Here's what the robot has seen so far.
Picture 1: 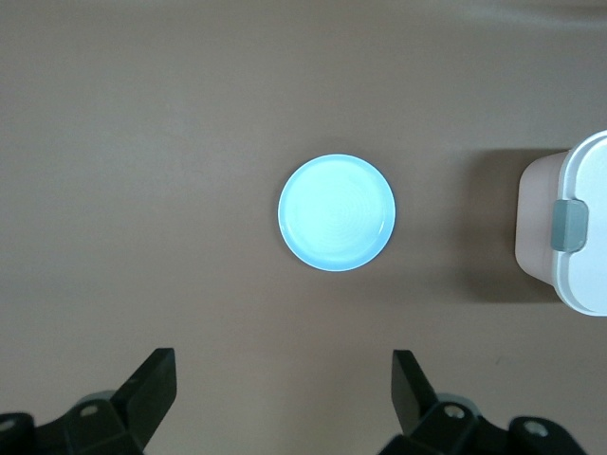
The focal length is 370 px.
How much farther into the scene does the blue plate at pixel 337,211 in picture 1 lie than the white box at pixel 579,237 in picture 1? 0.142 m
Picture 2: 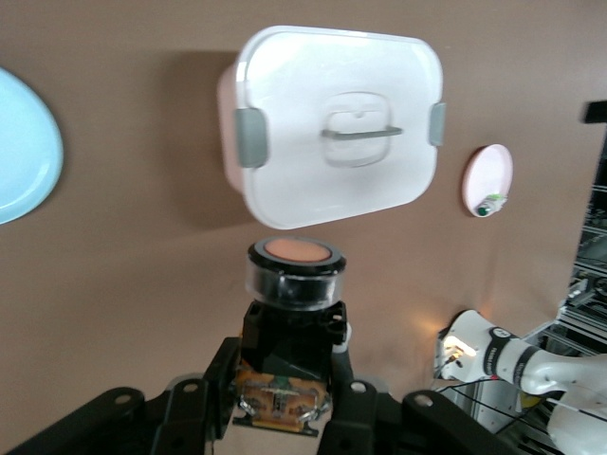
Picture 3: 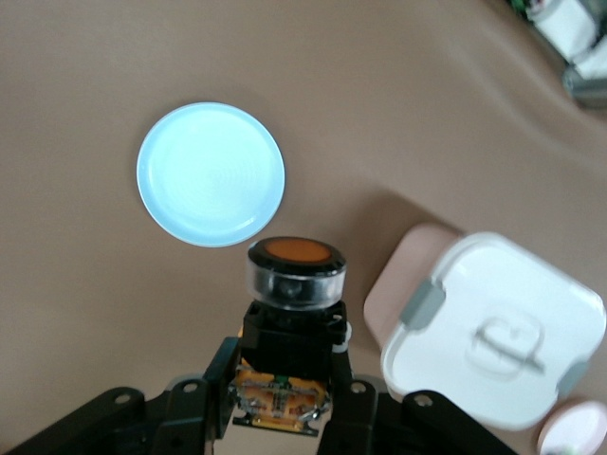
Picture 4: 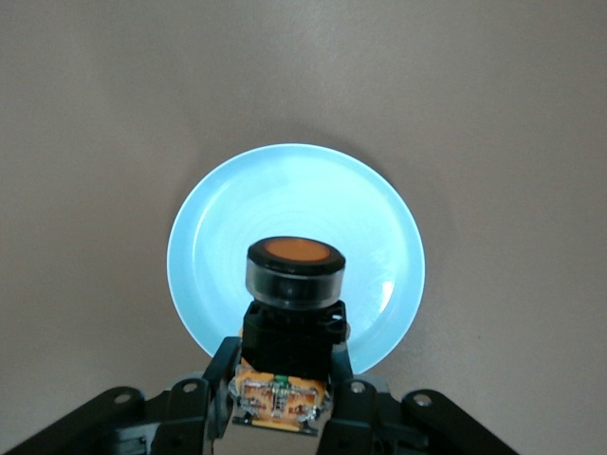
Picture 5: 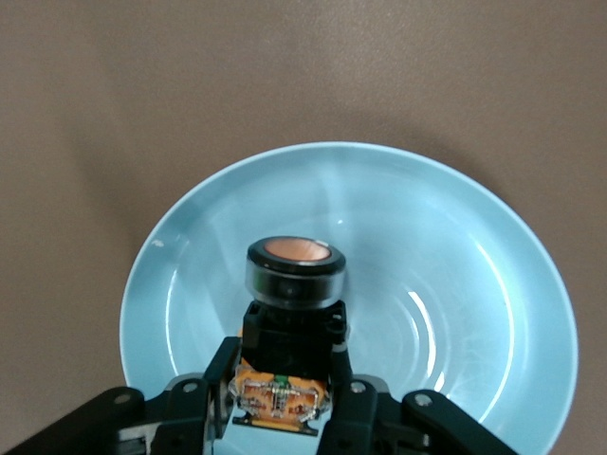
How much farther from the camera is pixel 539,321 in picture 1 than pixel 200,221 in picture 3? 0.130 m
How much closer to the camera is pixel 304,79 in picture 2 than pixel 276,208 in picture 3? 0.078 m
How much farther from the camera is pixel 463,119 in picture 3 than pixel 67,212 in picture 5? 0.388 m
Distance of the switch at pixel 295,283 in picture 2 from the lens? 0.116 m
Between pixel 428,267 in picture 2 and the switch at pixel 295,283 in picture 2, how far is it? 0.847 m
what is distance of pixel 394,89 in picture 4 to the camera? 0.249 m
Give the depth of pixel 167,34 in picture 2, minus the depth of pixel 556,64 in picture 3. -0.084 m
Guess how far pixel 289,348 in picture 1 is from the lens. 0.624 m
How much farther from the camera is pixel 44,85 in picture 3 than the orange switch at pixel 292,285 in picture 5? 0.297 m
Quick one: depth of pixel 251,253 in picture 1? 0.604 m
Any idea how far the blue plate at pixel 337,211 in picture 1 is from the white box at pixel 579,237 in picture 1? 0.325 m
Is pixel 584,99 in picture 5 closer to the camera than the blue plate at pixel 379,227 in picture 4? Yes
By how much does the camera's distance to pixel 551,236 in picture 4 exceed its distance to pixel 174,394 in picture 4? 0.155 m
